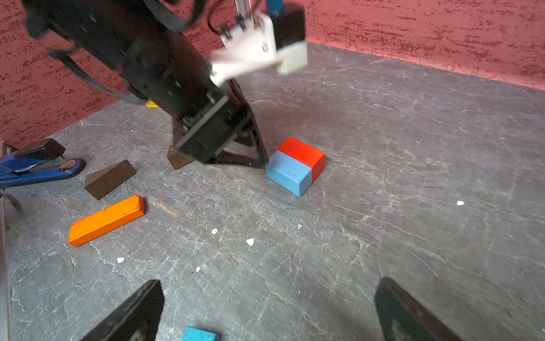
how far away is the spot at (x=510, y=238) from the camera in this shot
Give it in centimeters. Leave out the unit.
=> 22.9
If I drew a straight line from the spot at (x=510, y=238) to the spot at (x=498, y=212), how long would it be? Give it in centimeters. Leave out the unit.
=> 2.8
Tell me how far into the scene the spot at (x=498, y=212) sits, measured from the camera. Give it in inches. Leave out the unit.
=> 9.7
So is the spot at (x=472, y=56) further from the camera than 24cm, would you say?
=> yes
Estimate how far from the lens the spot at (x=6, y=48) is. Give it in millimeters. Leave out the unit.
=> 425
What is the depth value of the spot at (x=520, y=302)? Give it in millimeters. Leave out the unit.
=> 195
